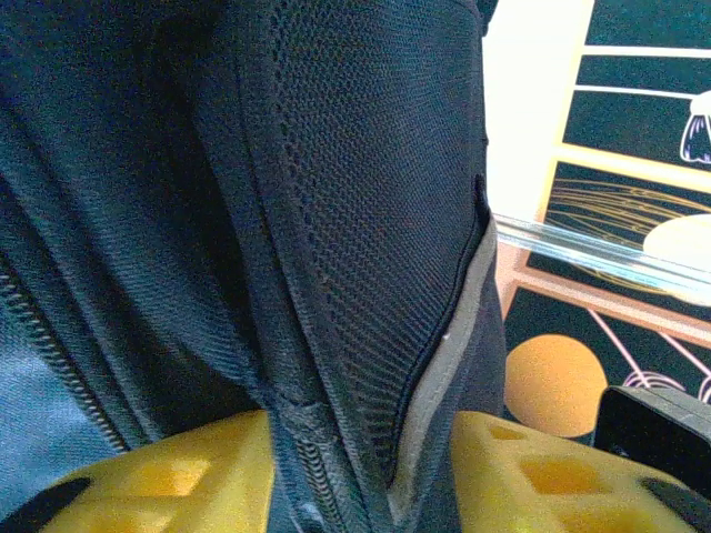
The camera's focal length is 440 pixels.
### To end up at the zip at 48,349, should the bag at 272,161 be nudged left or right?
left

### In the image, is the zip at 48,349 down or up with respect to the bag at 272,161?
down

